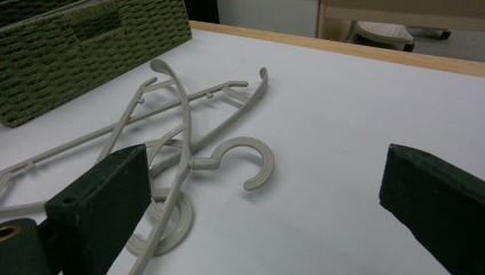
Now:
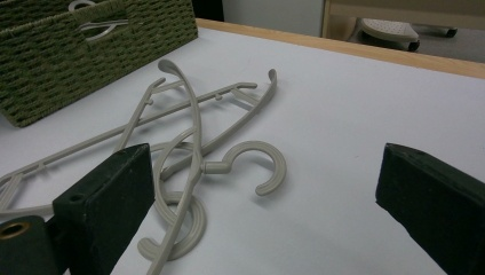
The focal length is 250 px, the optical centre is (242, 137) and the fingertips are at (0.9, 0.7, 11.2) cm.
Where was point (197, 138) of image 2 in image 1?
[186, 135]
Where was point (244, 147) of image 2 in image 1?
[233, 143]
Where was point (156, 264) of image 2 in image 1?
[141, 259]
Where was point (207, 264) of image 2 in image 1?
[193, 258]
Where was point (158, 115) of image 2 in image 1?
[148, 113]
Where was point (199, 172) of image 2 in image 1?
[187, 168]
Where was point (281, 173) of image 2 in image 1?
[270, 168]
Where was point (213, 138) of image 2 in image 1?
[203, 135]
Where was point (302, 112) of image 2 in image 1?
[293, 110]
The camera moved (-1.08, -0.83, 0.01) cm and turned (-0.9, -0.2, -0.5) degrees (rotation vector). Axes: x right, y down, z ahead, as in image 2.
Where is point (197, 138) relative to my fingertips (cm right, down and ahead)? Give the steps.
In image 1: (186, 135)
Lens distortion: small
Corrected for the turn = (186, 135) rotated by (0.9, 0.2, 0.5) degrees = (187, 131)
Disparity in x = 187 - 197 = -10 px
Pixels from centre = 187 - 242 = -55 px
Depth = (focal length * move right - pixels from centre * move ahead) / disparity = (250 * (-1.08) - (-55) * 0.01) / (-10) = (-270 - (-0.55)) / (-10) = -269.45 / (-10) = 26.9 cm
Right of the camera = (x - centre x) * depth / focal length = (197 - 242) * 26.9 / 250 = -4.8 cm
Down from the camera = (y - centre y) * depth / focal length = (138 - 137) * 26.9 / 250 = 0.1 cm
From the fingertips = (right, down, depth) - fingertips = (-4.8, 0.1, 26.9) - (0.9, 0.7, 11.2) = (-5.7, -0.6, 15.7) cm
Would the fingertips close on that exact spot? no
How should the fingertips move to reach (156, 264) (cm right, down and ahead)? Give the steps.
In image 1: (141, 259)
Lens distortion: small
Corrected for the turn = (141, 259) rotated by (0.9, 0.2, 0.5) degrees = (142, 253)
Disparity in x = 142 - 156 = -14 px
Pixels from centre = 142 - 242 = -100 px
Depth = (focal length * move right - pixels from centre * move ahead) / disparity = (250 * (-1.08) - (-100) * 0.01) / (-14) = (-270 - (-1)) / (-14) = -269 / (-14) = 19.2 cm
Right of the camera = (x - centre x) * depth / focal length = (156 - 242) * 19.2 / 250 = -6.6 cm
Down from the camera = (y - centre y) * depth / focal length = (264 - 137) * 19.2 / 250 = 9.8 cm
From the fingertips = (right, down, depth) - fingertips = (-6.6, 9.8, 19.2) - (0.9, 0.7, 11.2) = (-7.5, 9.1, 8.0) cm
Would the fingertips close on that exact spot? no
